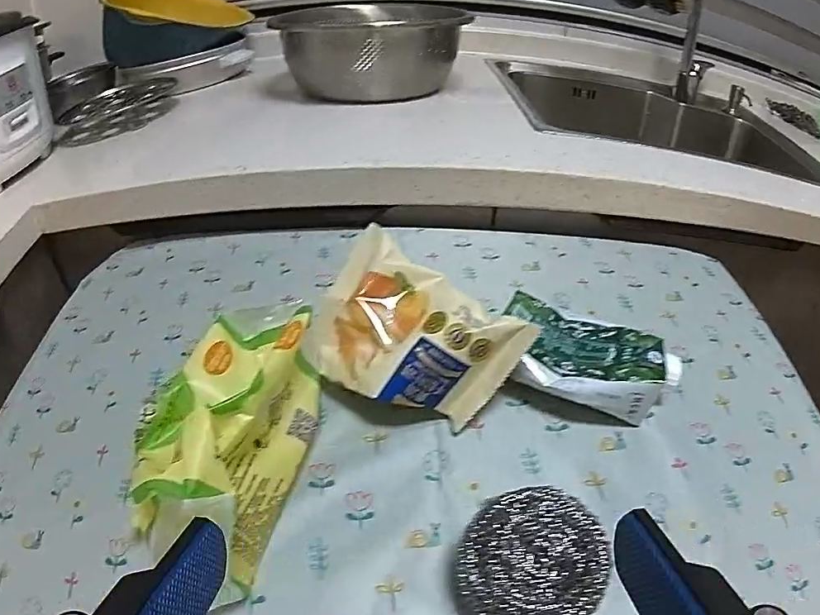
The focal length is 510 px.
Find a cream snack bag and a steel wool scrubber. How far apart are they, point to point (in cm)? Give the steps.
Cream snack bag: at (415, 340), depth ≈ 29.8 cm
Steel wool scrubber: at (532, 564), depth ≈ 21.8 cm
Difference in the image plane ≈ 12.0 cm
Depth difference = 29.8 - 21.8 = 8.0 cm
Total distance = sqrt(difference in the image plane^2 + depth difference^2) = sqrt(12.0^2 + 8.0^2) = 14.4 cm
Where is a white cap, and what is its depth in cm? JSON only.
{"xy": [674, 369], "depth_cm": 31.0}
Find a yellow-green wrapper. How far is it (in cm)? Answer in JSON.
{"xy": [225, 439], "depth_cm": 22.3}
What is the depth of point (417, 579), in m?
0.249
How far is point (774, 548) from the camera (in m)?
0.248
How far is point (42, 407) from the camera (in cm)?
32.9
